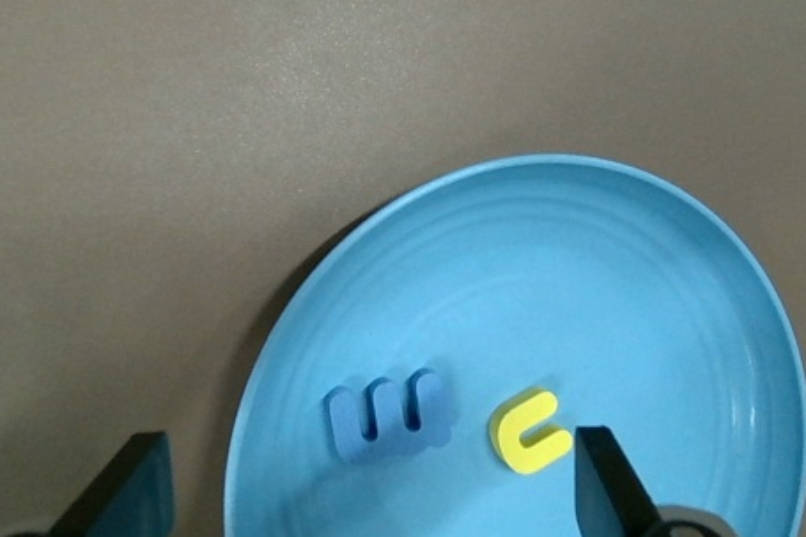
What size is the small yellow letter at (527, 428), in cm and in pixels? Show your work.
True size ≈ 2.4 cm
Endpoints: (514, 397), (544, 467)
Size in pixels = sqrt((544 - 514)^2 + (467 - 397)^2) = 76 px
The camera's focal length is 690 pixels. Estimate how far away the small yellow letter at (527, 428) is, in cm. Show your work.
Depth = focal length * true size / size in pixels = 690 * 2.4 / 76 = 21.8 cm
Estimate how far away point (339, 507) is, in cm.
21.0
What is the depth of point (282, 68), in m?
0.21
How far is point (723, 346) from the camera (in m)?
0.24
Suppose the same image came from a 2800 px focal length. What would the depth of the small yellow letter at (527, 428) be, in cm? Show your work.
Depth = focal length * true size / size in pixels = 2800 * 2.4 / 76 = 88.4 cm
